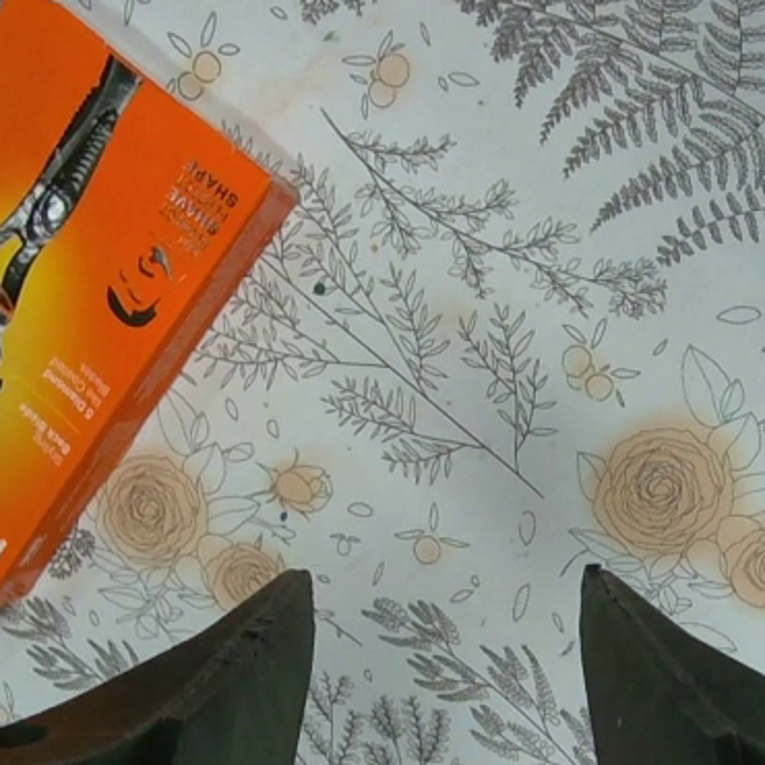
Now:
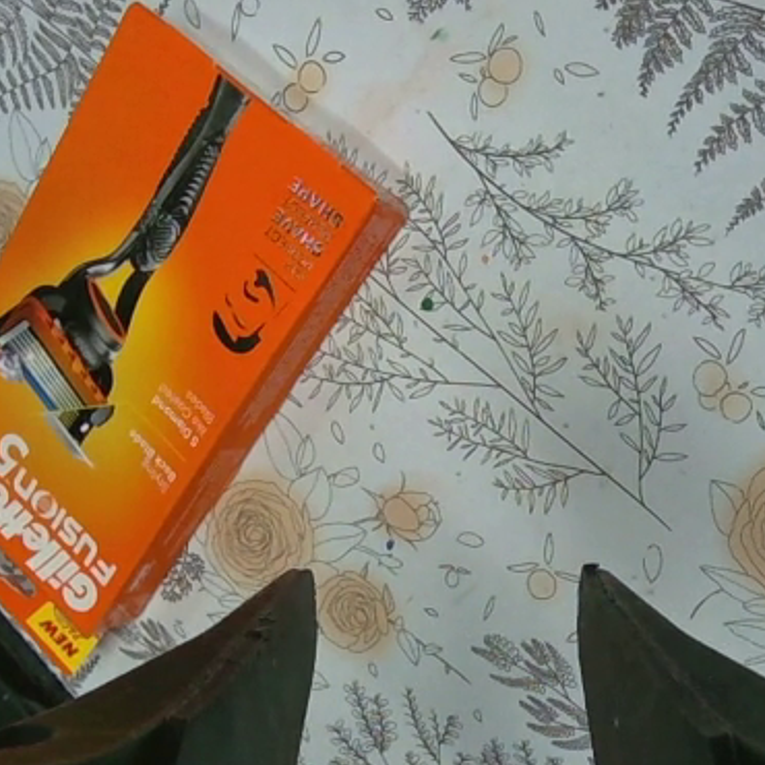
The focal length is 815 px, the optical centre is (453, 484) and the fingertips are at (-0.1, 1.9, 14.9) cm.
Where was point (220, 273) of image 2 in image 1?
[113, 248]
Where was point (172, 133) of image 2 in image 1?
[62, 110]
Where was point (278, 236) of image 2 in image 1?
[173, 214]
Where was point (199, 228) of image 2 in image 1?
[91, 204]
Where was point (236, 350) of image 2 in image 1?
[132, 324]
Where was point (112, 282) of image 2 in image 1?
out of view
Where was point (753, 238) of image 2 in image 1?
[613, 238]
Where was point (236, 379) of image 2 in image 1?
[132, 352]
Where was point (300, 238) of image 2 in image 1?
[195, 217]
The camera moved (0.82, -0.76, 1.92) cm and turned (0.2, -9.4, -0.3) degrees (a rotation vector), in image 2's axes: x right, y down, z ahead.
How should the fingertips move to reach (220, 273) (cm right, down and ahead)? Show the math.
Same point in image 1: (113, 248)
Lens distortion: small
Corrected for the turn = (113, 248) rotated by (-0.2, 9.4, 0.3) degrees = (263, 262)
Shift in x = 263 - 220 = 43 px
Pixels from centre = 263 - 453 = -190 px
Depth = (focal length * move right - pixels from centre * move ahead) / shift = (815 * 0.82 - (-190) * 1.92) / 43 = (668.3 - (-364.8)) / 43 = 1033.1 / 43 = 24.0 cm
Right of the camera = (x - centre x) * depth / focal length = (220 - 453) * 24.0 / 815 = -6.9 cm
Down from the camera = (y - centre y) * depth / focal length = (273 - 484) * 24.0 / 815 = -6.2 cm
From the fingertips = (right, down, depth) - fingertips = (-6.9, -6.2, 24.0) - (-0.1, 1.9, 14.9) = (-6.8, -8.1, 9.1) cm
Between the fingers? no
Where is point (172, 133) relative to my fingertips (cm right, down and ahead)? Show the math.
Same point in image 1: (62, 110)
Lens distortion: small
Corrected for the turn = (62, 110) rotated by (-0.2, 9.4, 0.3) degrees = (218, 134)
Shift in x = 218 - 172 = 46 px
Pixels from centre = 218 - 453 = -235 px
Depth = (focal length * move right - pixels from centre * move ahead) / shift = (815 * 0.82 - (-235) * 1.92) / 46 = (668.3 - (-451.2)) / 46 = 1119.5 / 46 = 24.3 cm
Right of the camera ~ -8.5 cm
Down from the camera ~ -10.6 cm
From the fingertips = (right, down, depth) - fingertips = (-8.5, -10.6, 24.3) - (-0.1, 1.9, 14.9) = (-8.4, -12.5, 9.4) cm
Between the fingers? no
